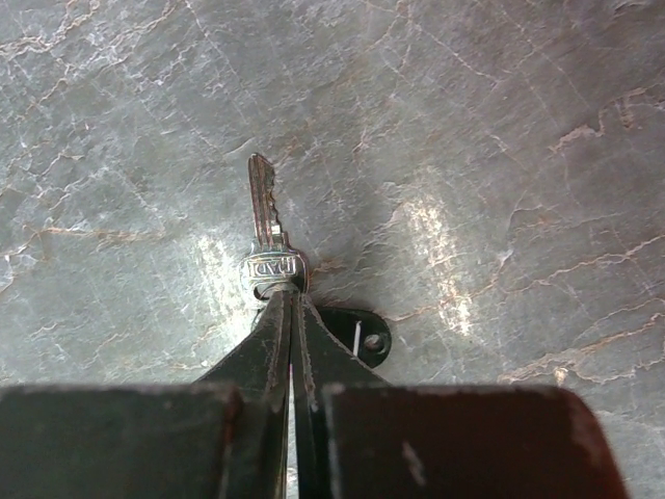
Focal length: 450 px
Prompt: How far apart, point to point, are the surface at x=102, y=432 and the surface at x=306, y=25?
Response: Approx. 14.1 centimetres.

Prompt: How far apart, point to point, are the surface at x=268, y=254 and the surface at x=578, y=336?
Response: Approx. 10.7 centimetres.

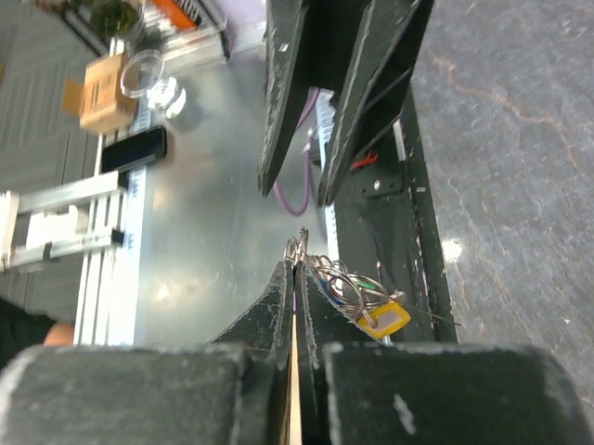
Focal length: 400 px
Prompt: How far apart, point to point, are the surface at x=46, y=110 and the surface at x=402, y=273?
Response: Approx. 239.4 centimetres.

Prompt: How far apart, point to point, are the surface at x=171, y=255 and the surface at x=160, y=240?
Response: Approx. 3.8 centimetres.

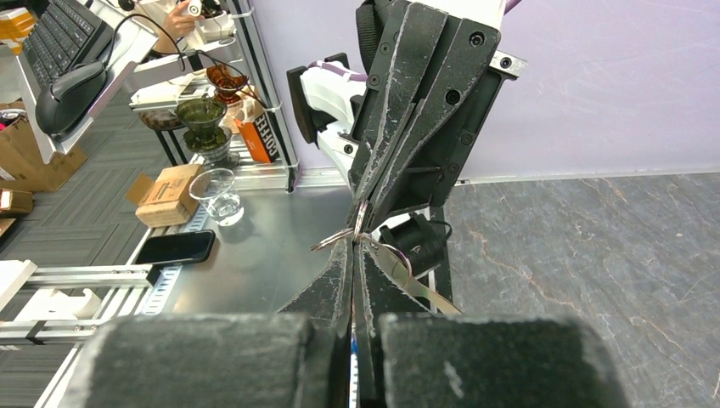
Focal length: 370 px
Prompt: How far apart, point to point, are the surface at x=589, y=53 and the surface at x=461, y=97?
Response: Approx. 59.0 centimetres.

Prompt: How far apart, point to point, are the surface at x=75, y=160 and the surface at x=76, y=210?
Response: Approx. 56.4 centimetres.

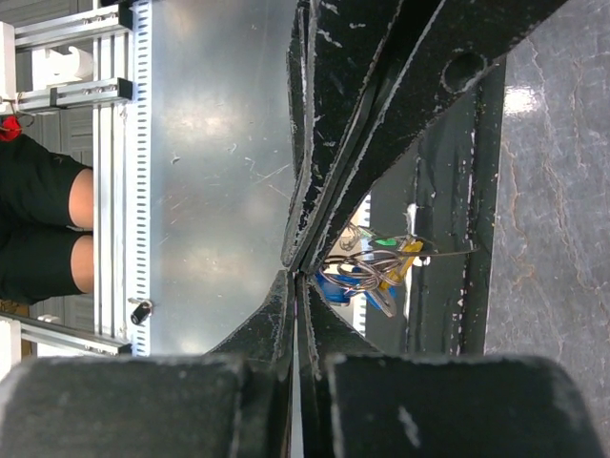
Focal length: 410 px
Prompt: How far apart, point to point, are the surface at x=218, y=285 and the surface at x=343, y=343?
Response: Approx. 53.9 centimetres.

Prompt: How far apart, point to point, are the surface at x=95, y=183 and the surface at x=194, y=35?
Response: Approx. 29.7 centimetres.

